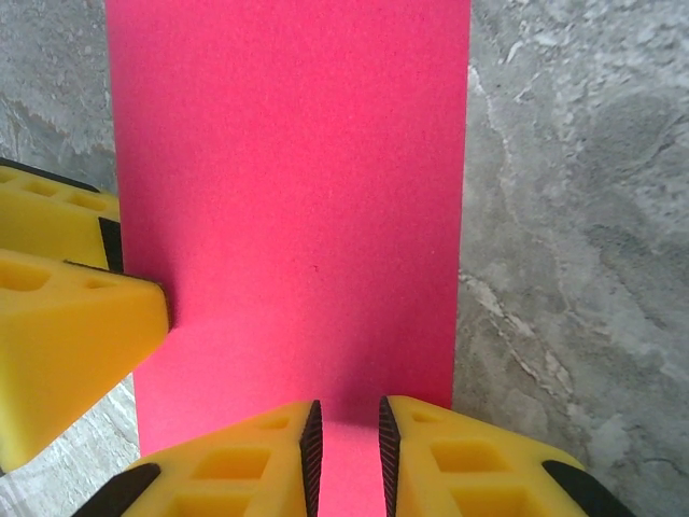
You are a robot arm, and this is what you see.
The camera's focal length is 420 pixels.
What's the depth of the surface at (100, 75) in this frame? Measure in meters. 0.142 m
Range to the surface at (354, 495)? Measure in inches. 3.9 in
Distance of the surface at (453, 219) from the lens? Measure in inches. 3.2 in
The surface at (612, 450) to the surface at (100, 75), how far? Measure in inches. 6.9 in
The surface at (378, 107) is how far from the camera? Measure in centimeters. 8.3 cm
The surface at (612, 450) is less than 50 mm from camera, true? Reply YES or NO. NO
